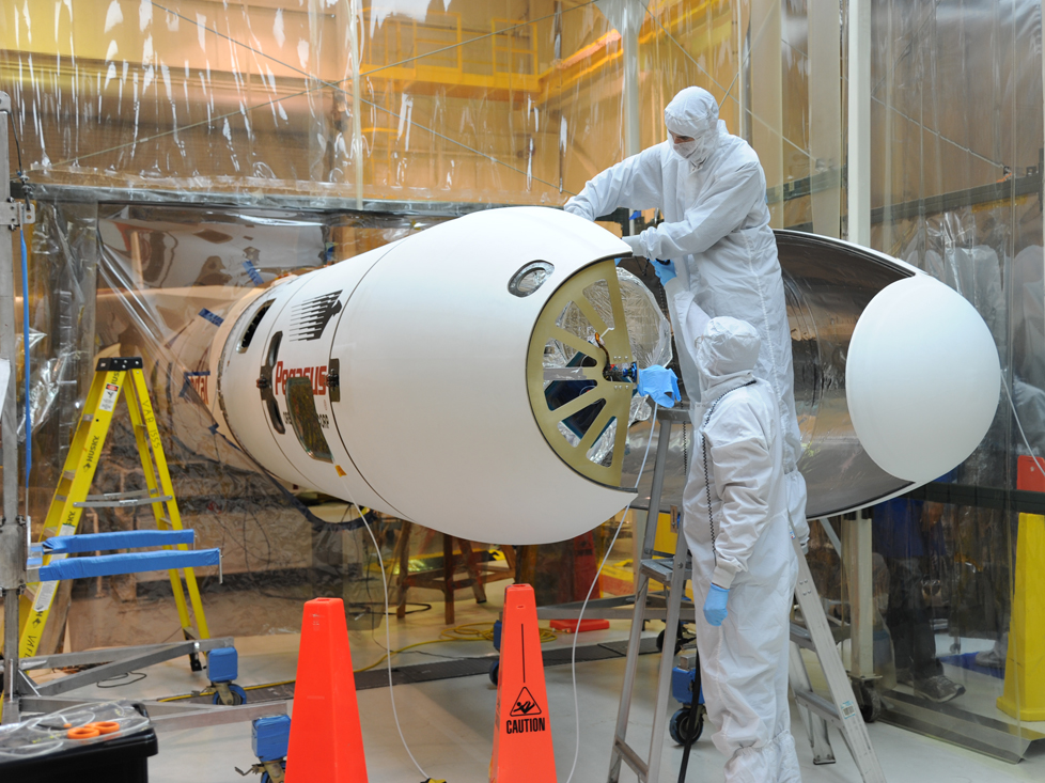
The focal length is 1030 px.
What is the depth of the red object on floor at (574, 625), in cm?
599.6
